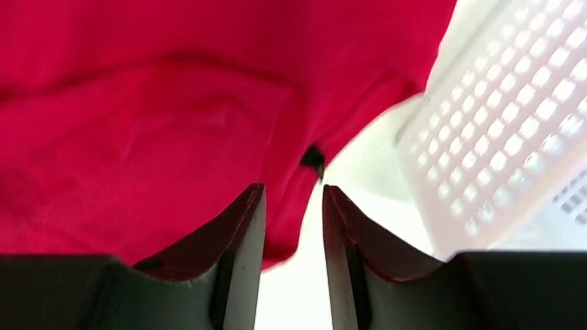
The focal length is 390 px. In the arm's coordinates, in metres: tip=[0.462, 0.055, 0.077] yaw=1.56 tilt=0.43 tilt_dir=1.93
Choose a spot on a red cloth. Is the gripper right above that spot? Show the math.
Red cloth: pixel (173, 44)
Where the gripper would land: (248, 112)
Error right in the image: about -0.026 m
Error up in the image: about 0.036 m
Image right, in the arm's axes = (cos(yaw), sin(yaw)) = (cos(1.56), sin(1.56)) = (0.011, 1.000)
Image up, in the arm's axes = (-sin(yaw), cos(yaw)) = (-1.000, 0.011)
Move = error right * image right + error up * image up = -0.026 * (0.011, 1.000) + 0.036 * (-1.000, 0.011) = (-0.036, -0.026) m
Target = tip + move = (0.462, 0.055) + (-0.036, -0.026) = (0.426, 0.029) m
Distance to move = sqrt((-0.036)^2 + (-0.026)^2) = 0.044 m
Lined up (within 0.02 m)? 0.044 >= 0.02, so no
